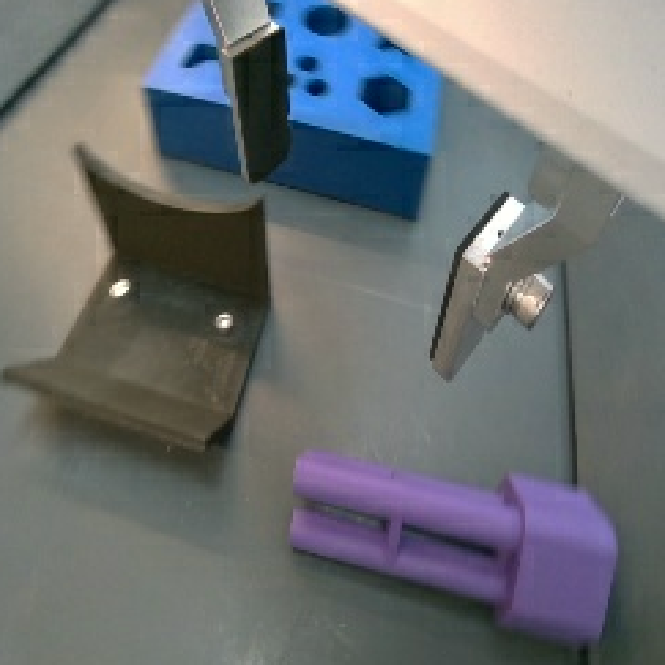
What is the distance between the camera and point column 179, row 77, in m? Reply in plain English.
From where the picture was taken, point column 179, row 77 is about 0.333 m away.
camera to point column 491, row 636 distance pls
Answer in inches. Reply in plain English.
In this image, the depth of point column 491, row 636 is roughly 8.6 in.
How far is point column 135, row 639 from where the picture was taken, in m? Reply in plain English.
Point column 135, row 639 has a depth from the camera of 0.209 m.
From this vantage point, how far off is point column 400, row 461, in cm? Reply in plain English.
The range from the camera to point column 400, row 461 is 25.7 cm.
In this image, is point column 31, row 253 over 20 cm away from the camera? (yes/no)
yes
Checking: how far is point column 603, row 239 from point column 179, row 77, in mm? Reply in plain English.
In the real scene, point column 603, row 239 and point column 179, row 77 are separated by 335 mm, point to point.
